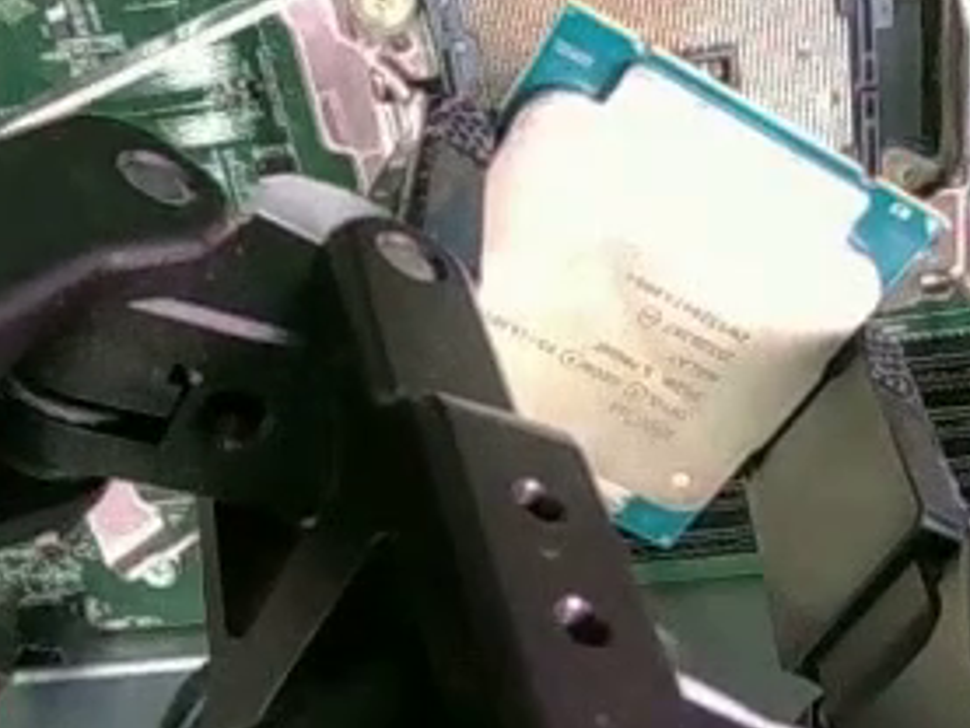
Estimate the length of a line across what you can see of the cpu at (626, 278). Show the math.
Physical span ~ 4.3 cm
Edge pixels: (483, 193), (814, 390)
Apparent span = sqrt((814 - 483)**2 + (390 - 193)**2) = 385 px
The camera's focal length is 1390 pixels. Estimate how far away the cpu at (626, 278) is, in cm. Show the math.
Distance from the camera = focal length * physical span / apparent span = 1390 * 4.3 / 385 = 15.5 cm
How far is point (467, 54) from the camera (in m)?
0.19
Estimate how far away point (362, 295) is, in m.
0.11
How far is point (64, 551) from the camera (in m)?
0.25
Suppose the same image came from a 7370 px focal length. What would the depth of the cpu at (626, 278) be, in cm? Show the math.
Distance from the camera = focal length * physical span / apparent span = 7370 * 4.3 / 385 = 82.3 cm
